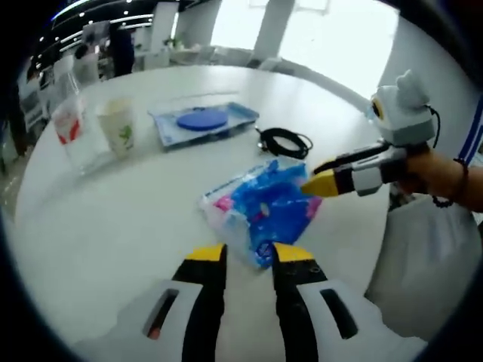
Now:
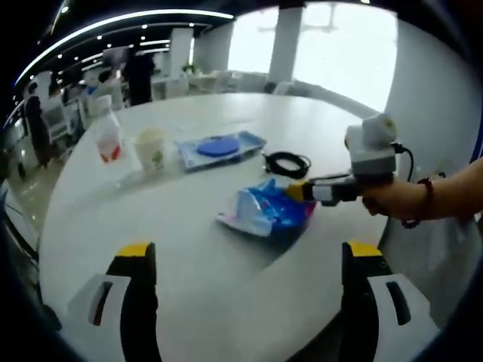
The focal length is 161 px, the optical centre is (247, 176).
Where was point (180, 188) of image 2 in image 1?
[155, 172]
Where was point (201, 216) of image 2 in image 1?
[185, 211]
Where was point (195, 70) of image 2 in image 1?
[177, 44]
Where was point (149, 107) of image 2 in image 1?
[123, 79]
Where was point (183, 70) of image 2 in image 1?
[164, 44]
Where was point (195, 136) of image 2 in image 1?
[175, 107]
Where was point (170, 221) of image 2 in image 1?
[144, 221]
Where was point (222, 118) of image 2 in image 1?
[205, 88]
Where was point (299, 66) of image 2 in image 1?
[287, 45]
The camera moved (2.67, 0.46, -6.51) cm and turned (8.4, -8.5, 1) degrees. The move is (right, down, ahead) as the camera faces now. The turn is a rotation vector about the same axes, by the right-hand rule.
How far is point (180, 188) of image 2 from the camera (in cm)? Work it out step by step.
In image 1: (155, 172)
Lens distortion: too large to triangulate
Estimated depth: about 27.2 cm
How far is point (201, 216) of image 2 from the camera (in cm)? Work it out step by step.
In image 1: (185, 211)
Lens distortion: small
With the camera's turn undone = (185, 211) rotated by (-8.4, 8.5, -1) degrees = (210, 235)
Disparity in y = 235 - 216 = 19 px
Pixels from centre = 235 - 176 = 59 px
Depth = (focal length * move down - pixels from centre * move ahead) / disparity = (161 * 0.46 - 59 * (-6.51)) / 19 = (74.06 - (-384.09)) / 19 = 458.15 / 19 = 24.1 cm
